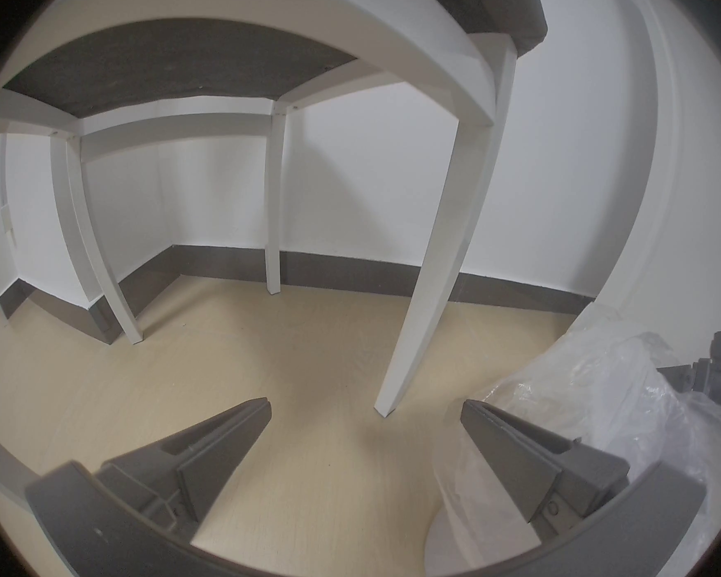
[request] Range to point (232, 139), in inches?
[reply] Approximately 13.9 inches
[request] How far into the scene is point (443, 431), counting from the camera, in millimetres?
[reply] Approximately 261 millimetres
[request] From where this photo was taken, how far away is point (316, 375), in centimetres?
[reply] Approximately 32.9 centimetres
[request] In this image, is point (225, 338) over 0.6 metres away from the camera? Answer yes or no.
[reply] No
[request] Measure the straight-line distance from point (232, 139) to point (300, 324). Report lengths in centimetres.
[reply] Approximately 42.1 centimetres
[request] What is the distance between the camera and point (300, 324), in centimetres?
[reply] Approximately 42.3 centimetres
